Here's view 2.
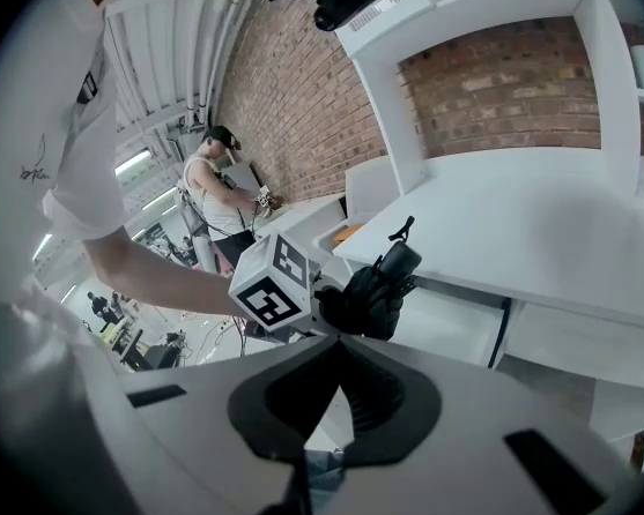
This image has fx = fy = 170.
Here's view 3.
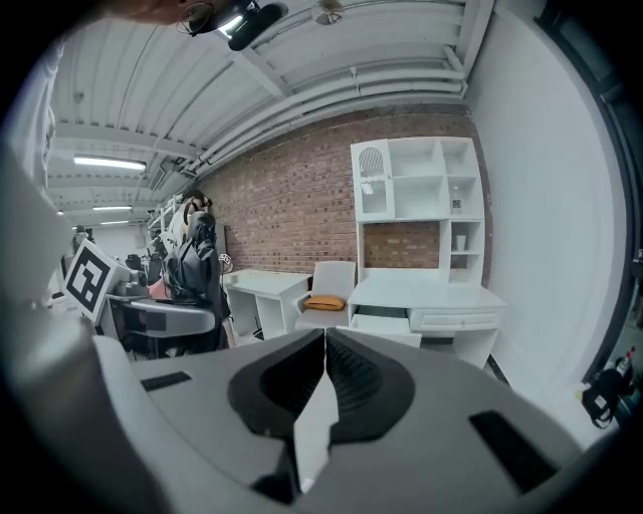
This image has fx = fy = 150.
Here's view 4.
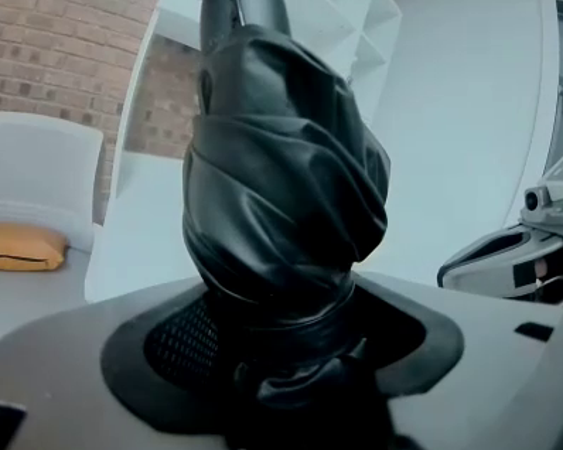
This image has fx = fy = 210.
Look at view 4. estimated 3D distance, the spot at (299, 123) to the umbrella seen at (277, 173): 2 cm
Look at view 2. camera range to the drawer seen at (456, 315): 32 cm
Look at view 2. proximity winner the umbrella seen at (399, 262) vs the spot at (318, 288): the umbrella seen at (399, 262)
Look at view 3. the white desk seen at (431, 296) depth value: 84 cm
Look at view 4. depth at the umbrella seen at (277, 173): 7 cm
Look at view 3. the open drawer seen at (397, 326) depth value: 87 cm
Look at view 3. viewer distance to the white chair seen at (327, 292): 156 cm
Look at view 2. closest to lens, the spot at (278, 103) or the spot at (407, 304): the spot at (407, 304)
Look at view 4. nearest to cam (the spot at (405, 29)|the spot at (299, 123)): the spot at (299, 123)
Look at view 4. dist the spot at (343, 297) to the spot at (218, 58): 11 cm
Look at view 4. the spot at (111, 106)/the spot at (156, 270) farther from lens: the spot at (111, 106)
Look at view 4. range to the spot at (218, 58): 6 cm
